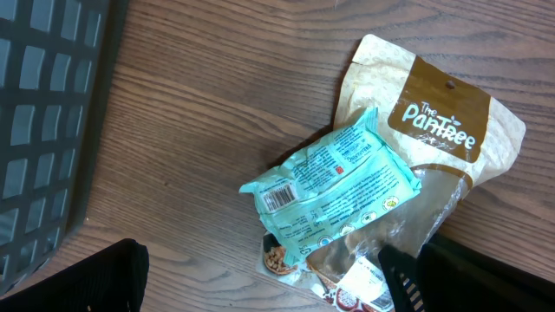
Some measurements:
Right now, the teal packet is 13.0 centimeters from the gripper tips.
